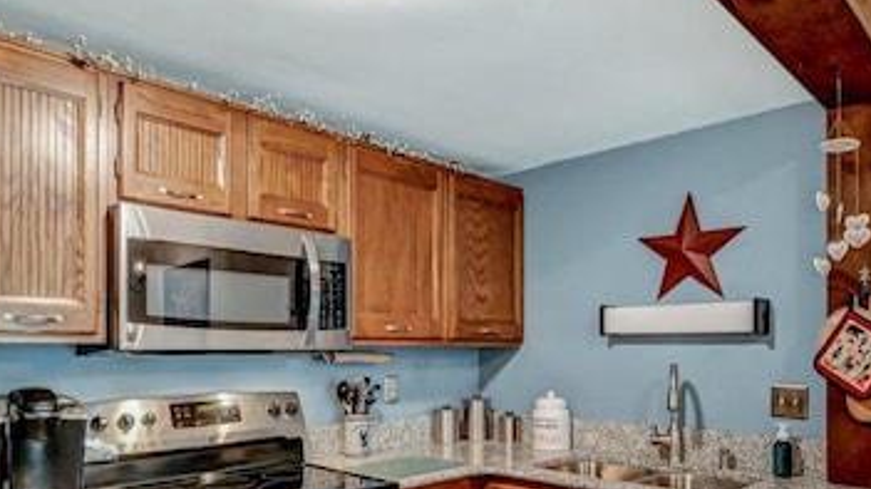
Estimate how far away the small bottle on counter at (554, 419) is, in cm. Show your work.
Opposite edges: (550, 390), (552, 454)
Physical span ≈ 29.1 cm
Apparent span = √((552 - 550)² + (454 - 390)²) = 64 px
Focal length ≈ 670 px
Distance from the camera = focal length · physical span / apparent span = 670 · 29.1 / 64 = 304.6 cm
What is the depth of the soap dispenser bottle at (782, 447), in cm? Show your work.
Opposite edges: (783, 423), (783, 478)
Physical span ≈ 20.3 cm
Apparent span = 478 - 423 = 55 px
Distance from the camera = focal length · physical span / apparent span = 670 · 20.3 / 55 = 247.3 cm
